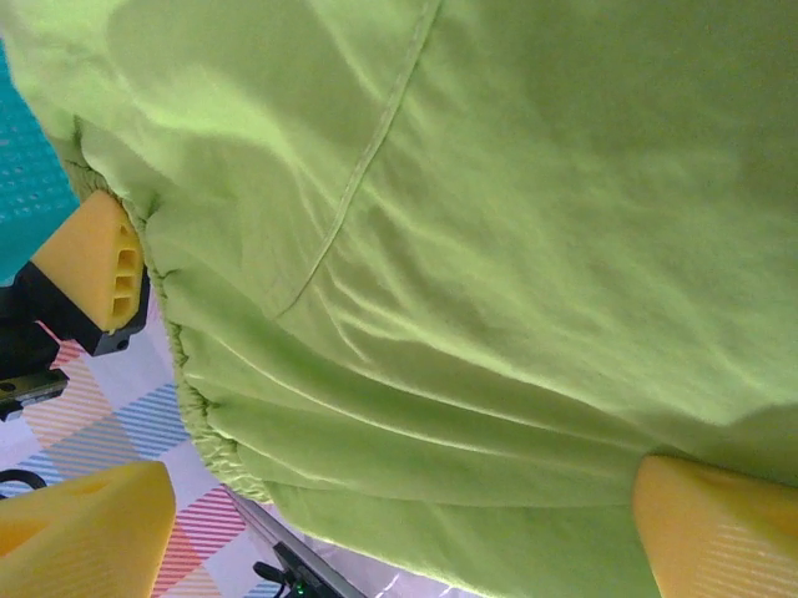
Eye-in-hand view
Which horizontal and vertical shift centers the end effector on the lime green shorts located at (499, 249)? Answer in a sentence.
I'd say 0.7 in to the right and 1.6 in up.
Tell me the sideways distance I'd have to cover to line up with the teal basket located at (25, 175). Tell me briefly.
11.2 in to the left, approximately.
Tell me the along-axis distance from the gripper's tips to the lime green shorts located at (499, 249). Tell me briefly.
Approx. 0.8 in.
Approach-axis distance from fingertips to the teal basket located at (25, 175), please. Tell me briefly.
12.1 in.
